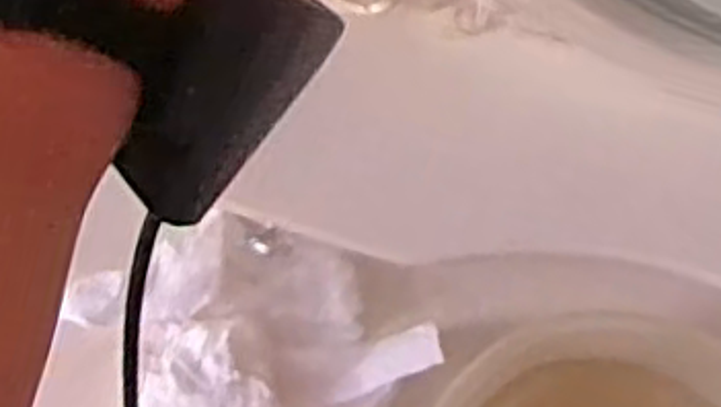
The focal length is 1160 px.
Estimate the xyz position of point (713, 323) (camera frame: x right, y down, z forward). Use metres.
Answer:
(0.228, 0.077, 0.750)

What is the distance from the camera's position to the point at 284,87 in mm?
308

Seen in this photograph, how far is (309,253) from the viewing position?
0.793 meters

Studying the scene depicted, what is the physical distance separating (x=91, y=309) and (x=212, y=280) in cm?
8.1

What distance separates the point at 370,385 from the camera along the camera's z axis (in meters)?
0.756

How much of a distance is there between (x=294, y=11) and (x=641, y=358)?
53.3 centimetres

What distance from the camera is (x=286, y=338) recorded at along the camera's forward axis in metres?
0.786

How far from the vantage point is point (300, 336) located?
78.7 cm

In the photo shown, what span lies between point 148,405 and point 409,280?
0.627 feet

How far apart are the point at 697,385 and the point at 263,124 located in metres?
0.529

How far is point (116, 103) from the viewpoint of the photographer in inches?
10.80

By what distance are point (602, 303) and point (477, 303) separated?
84 mm

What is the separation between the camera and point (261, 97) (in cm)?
30.7

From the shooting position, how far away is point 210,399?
749 millimetres

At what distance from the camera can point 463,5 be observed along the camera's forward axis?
691mm

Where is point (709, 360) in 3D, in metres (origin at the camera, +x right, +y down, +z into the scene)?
(0.226, 0.101, 0.752)

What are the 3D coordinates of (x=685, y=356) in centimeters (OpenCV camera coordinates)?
(21.2, 10.0, 76.0)
